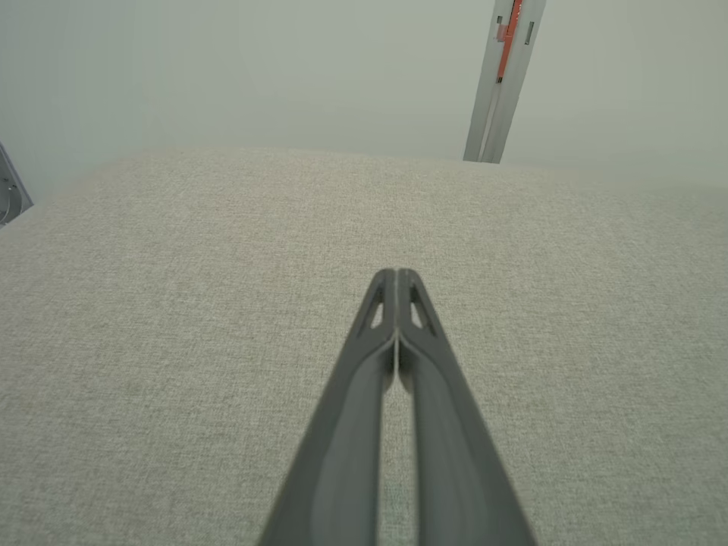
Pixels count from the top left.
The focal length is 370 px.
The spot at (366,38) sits 0.621 metres from the camera.
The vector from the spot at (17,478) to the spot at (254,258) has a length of 0.167 metres.
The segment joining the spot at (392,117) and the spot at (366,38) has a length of 0.143 metres.
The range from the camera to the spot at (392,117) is 0.707 metres.
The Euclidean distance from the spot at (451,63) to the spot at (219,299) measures 0.613 metres.
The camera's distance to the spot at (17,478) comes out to 0.166 metres.
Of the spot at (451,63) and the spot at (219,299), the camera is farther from the spot at (451,63).
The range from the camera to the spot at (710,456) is 0.176 metres.
